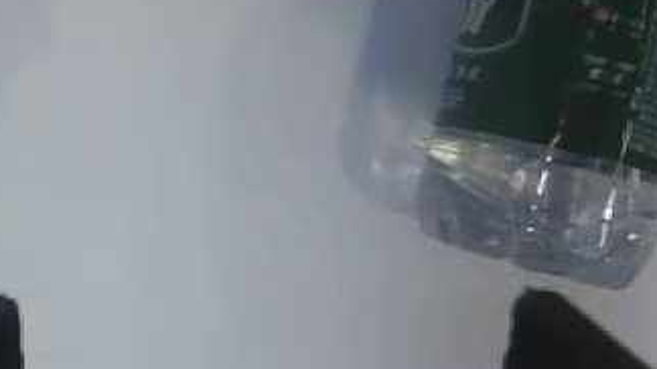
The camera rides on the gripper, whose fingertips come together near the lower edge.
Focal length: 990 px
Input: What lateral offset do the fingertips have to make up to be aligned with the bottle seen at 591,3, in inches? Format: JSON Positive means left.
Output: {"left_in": -3.1}
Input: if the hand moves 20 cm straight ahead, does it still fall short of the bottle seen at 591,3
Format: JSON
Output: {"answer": false}
